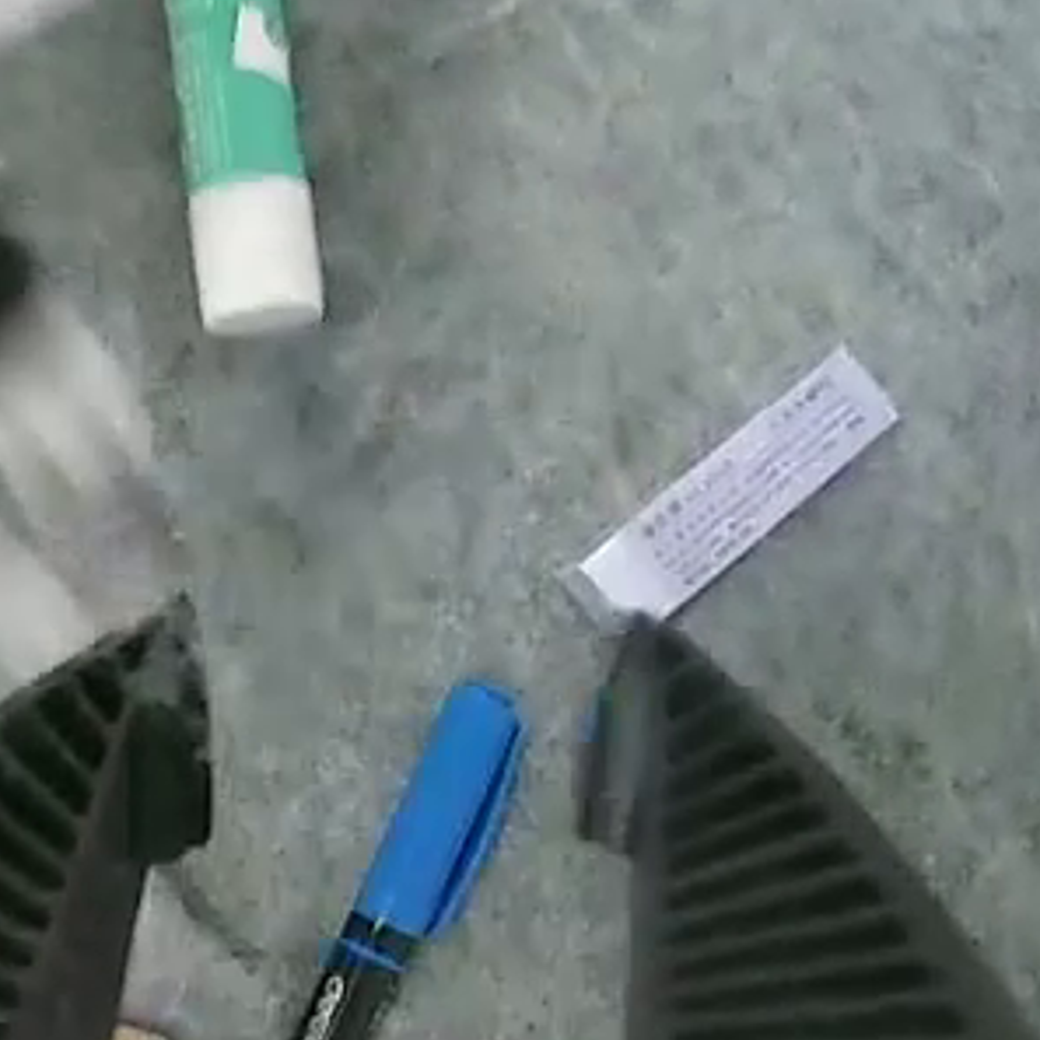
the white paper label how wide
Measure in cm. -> around 1.6 cm
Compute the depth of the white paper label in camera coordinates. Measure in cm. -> around 26.6 cm
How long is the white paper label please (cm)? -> around 6.5 cm
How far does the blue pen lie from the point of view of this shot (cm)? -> around 24.2 cm
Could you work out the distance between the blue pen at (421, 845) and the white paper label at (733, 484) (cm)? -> around 8.0 cm
